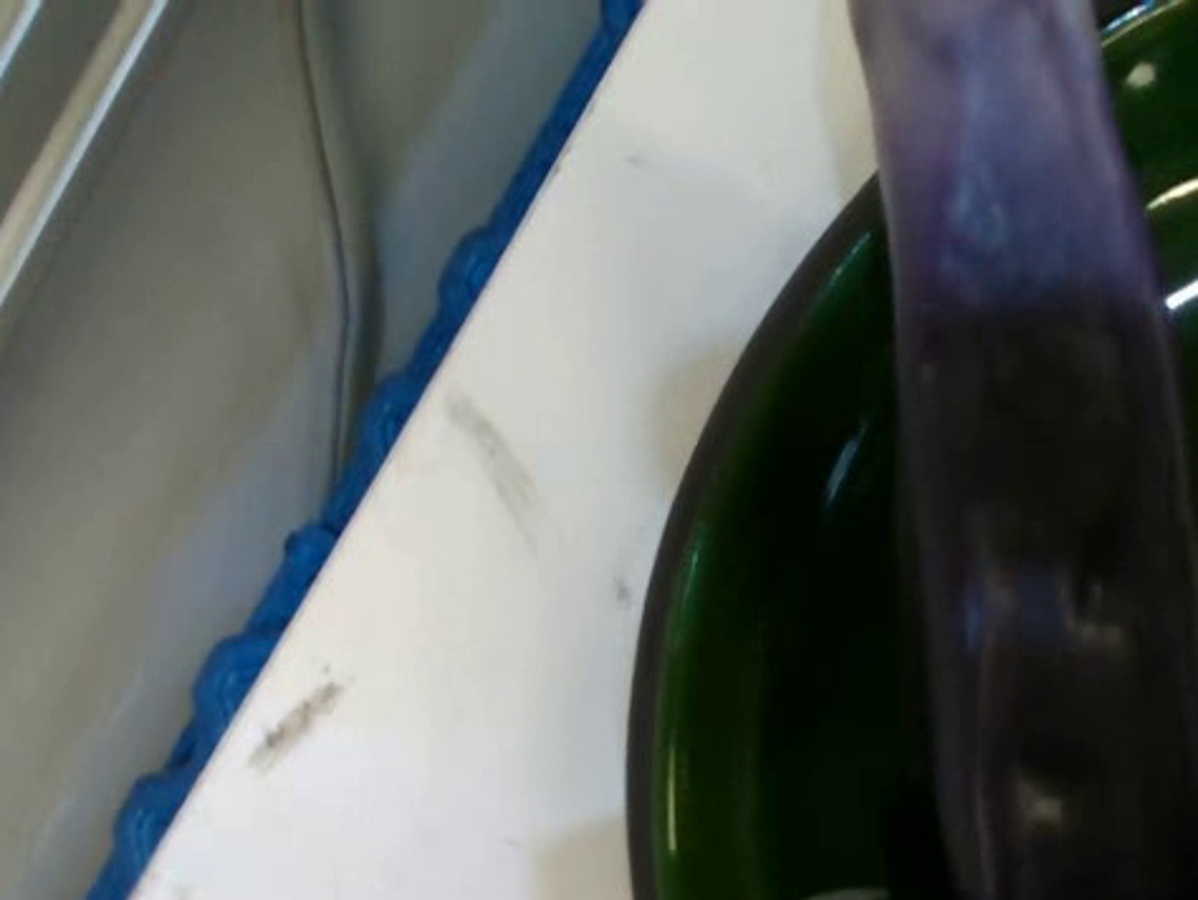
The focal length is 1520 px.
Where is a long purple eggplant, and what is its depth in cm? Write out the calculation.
Pixel: (1042, 585)
Opposite edges: (917, 567), (1193, 534)
Apparent span = sqrt((1193 - 917)^2 + (567 - 534)^2) = 278 px
Real span ≈ 2.8 cm
Depth = focal length * real span / apparent span = 1520 * 2.8 / 278 = 15.3 cm
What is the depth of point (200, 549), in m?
0.58
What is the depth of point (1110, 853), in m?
0.15
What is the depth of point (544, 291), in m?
0.24
